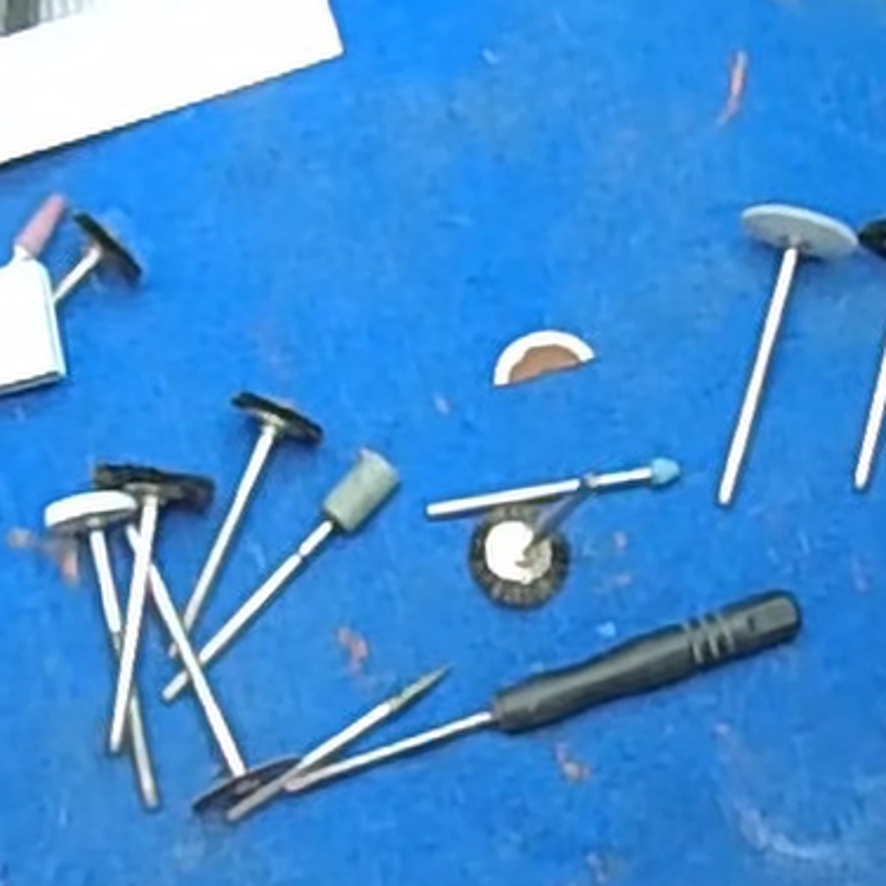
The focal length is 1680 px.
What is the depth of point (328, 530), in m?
0.257
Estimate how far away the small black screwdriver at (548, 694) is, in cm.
25.3
